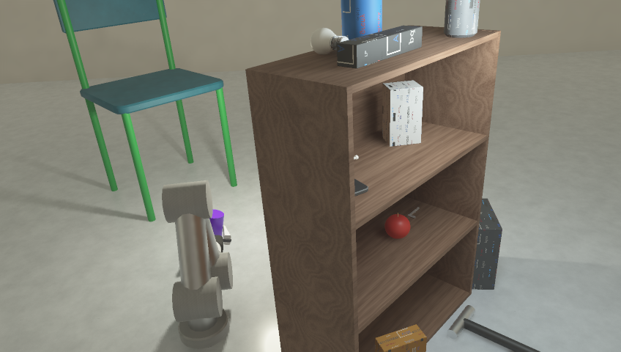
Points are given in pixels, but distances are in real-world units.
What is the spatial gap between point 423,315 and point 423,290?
103 millimetres

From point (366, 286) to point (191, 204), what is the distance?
47.6cm

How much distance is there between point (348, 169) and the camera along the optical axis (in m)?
0.709

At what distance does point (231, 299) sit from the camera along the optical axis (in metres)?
1.330

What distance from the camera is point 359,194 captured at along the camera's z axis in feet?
2.790

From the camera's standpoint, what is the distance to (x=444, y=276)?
1.313m

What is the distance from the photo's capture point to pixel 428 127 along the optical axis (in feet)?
3.742

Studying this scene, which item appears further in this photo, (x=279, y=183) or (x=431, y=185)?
(x=431, y=185)

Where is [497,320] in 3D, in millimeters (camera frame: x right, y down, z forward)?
(485, 375, 1188)

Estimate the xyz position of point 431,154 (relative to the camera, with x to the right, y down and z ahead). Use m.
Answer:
(0.262, -0.047, 0.992)

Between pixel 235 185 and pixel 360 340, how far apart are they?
3.354 ft

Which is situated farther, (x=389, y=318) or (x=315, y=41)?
(x=389, y=318)

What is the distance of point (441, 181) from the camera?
120.5 cm

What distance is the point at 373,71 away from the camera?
726 millimetres

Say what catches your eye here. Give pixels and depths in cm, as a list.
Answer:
- box (402, 113): 101.3 cm
- bulb (325, 41): 83.4 cm
- hammer (484, 331): 112.9 cm

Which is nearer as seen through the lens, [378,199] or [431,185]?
[378,199]

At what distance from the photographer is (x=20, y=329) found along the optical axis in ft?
4.181

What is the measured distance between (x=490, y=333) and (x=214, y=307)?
67.9cm
